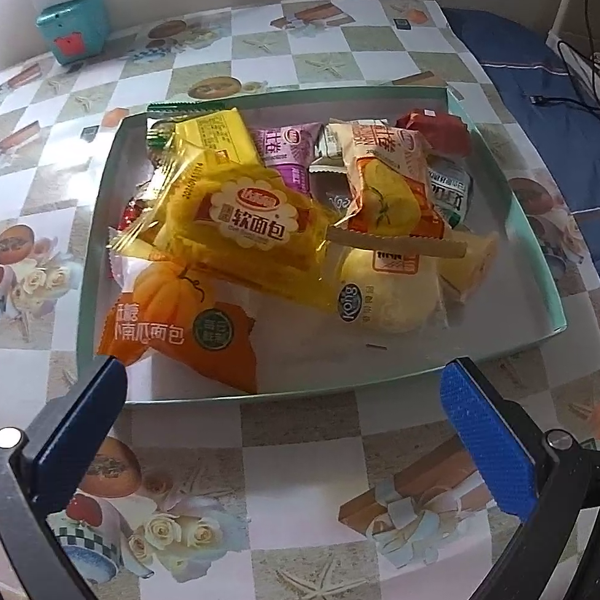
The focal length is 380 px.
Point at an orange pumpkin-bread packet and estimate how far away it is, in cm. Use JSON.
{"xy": [172, 309], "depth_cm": 18.1}
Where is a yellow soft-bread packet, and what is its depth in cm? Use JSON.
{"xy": [227, 220], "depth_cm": 17.2}
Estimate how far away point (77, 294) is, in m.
0.243
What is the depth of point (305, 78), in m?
0.353
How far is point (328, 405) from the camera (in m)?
0.201
